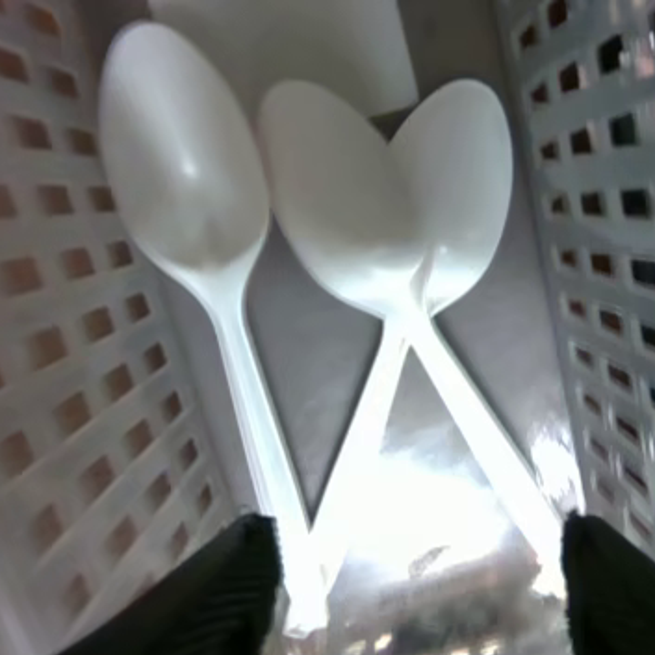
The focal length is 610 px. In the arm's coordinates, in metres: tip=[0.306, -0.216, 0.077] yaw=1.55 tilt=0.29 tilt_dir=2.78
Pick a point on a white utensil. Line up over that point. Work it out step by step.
White utensil: at (175, 130)
Where the gripper would land: (380, 399)
Offset right in the image ≈ -0.051 m
Offset up in the image ≈ 0.073 m
Image right, in the arm's axes = (cos(yaw), sin(yaw)) = (cos(1.55), sin(1.55)) = (0.021, 1.000)
Image up, in the arm's axes = (-sin(yaw), cos(yaw)) = (-1.000, 0.021)
Move = offset right × image right + offset up × image up = -0.051 × (0.021, 1.000) + 0.073 × (-1.000, 0.021) = (-0.074, -0.049) m
Target = tip + move = (0.306, -0.216) + (-0.074, -0.049) = (0.232, -0.265) m
Distance to move = √((-0.074)² + (-0.049)²) = 0.089 m
Lined up already (within 0.02 m)? 0.089 ≥ 0.02, so no
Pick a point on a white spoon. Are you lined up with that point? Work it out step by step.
White spoon: at (451, 145)
Where the gripper would land: (380, 399)
Offset right in the image ≈ 0.020 m
Offset up in the image ≈ 0.071 m
Image right, in the arm's axes = (cos(yaw), sin(yaw)) = (cos(1.55), sin(1.55)) = (0.021, 1.000)
Image up, in the arm's axes = (-sin(yaw), cos(yaw)) = (-1.000, 0.021)
Move = offset right × image right + offset up × image up = 0.020 × (0.021, 1.000) + 0.071 × (-1.000, 0.021) = (-0.071, 0.021) m
Target = tip + move = (0.306, -0.216) + (-0.071, 0.021) = (0.235, -0.195) m
Distance to move = √((-0.071)² + 0.021²) = 0.074 m
Lined up (within 0.02 m)? 0.074 ≥ 0.02, so no
